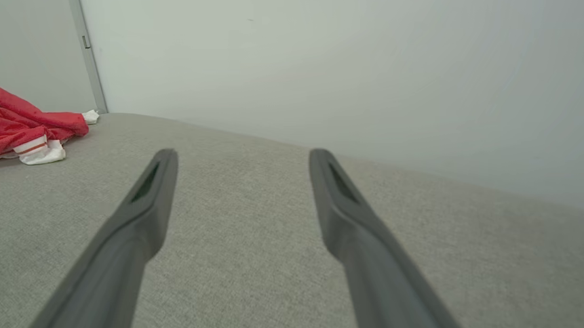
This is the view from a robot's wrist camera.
(1) When you look at this photo, can you tell me which of the two, the point at [488, 39] or the point at [427, 237], is positioned farther away from the camera that took it?
Solution: The point at [488, 39]
(2) Which has the larger depth value, the point at [42, 278] or the point at [55, 151]?
Solution: The point at [55, 151]
(3) Looking at this photo, what's the depth of the point at [117, 314]? Roughly is fine.
Solution: 6 centimetres
(4) The point at [285, 205] closer than 20 centimetres to the lens?
Solution: No
(5) So how far is the point at [427, 237] from the point at [42, 278]? Roughly is fine.
Solution: 34 centimetres
(6) How far does the point at [366, 13] lie from the point of view of this shot? Roughly is fine.
Solution: 55 centimetres
